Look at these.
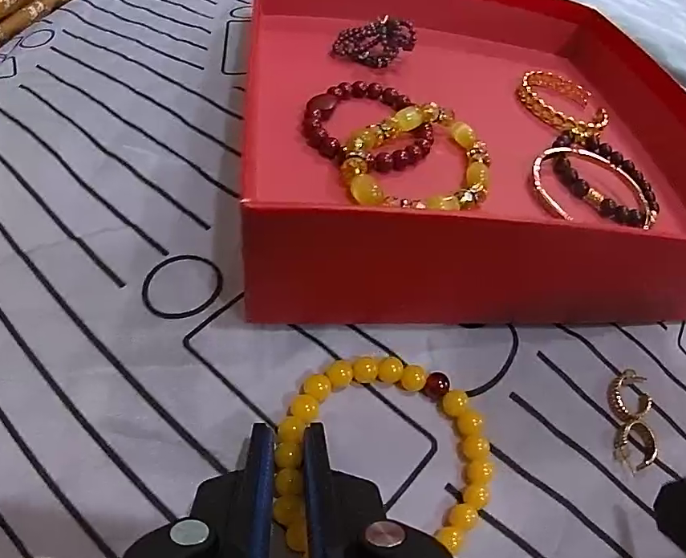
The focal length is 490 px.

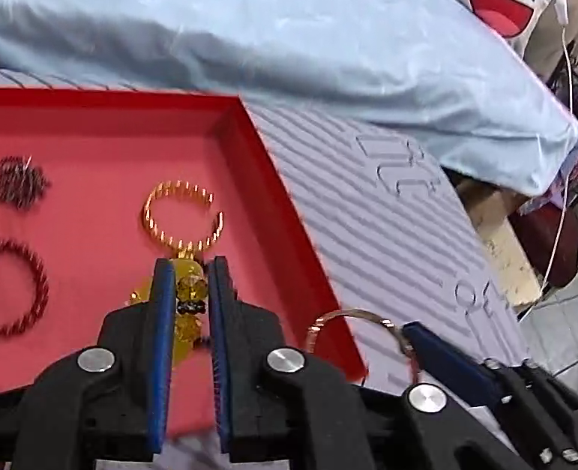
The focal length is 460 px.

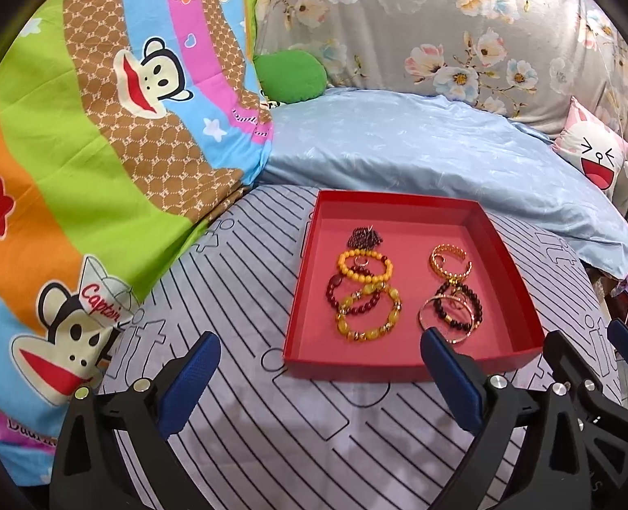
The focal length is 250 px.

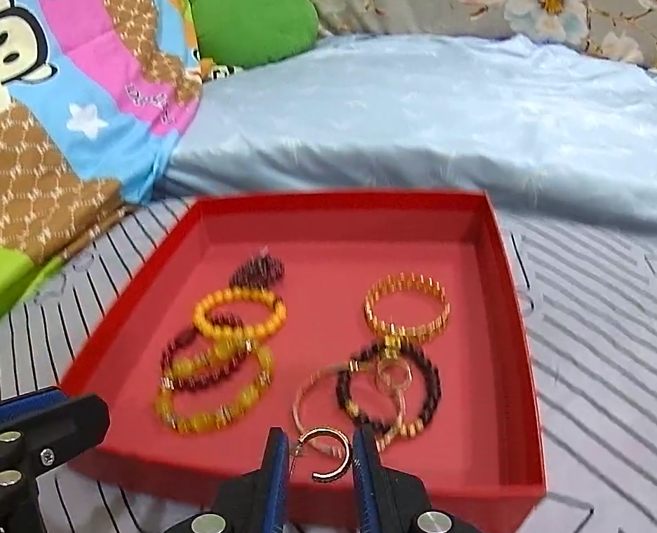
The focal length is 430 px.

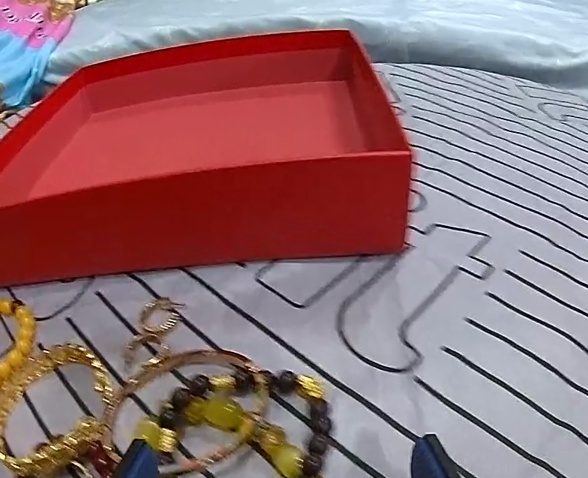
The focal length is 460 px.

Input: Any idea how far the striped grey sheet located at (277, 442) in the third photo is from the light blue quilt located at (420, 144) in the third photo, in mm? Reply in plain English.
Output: The distance from the striped grey sheet located at (277, 442) in the third photo to the light blue quilt located at (420, 144) in the third photo is 601 mm.
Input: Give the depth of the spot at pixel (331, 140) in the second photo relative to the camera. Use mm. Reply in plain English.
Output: The range from the camera to the spot at pixel (331, 140) in the second photo is 457 mm.
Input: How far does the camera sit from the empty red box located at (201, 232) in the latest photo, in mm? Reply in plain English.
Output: Looking through the camera, the empty red box located at (201, 232) in the latest photo is about 197 mm away.
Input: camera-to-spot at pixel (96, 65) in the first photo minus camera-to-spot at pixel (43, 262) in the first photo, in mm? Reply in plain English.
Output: The additional distance from the camera to the spot at pixel (96, 65) in the first photo, beyond the spot at pixel (43, 262) in the first photo, is 83 mm.
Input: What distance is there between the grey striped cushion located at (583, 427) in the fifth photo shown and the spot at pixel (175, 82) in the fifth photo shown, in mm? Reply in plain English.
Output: A string stretched from the grey striped cushion located at (583, 427) in the fifth photo shown to the spot at pixel (175, 82) in the fifth photo shown would measure 385 mm.
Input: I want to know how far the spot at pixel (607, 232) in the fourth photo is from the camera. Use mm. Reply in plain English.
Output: The camera is separated from the spot at pixel (607, 232) in the fourth photo by 346 mm.
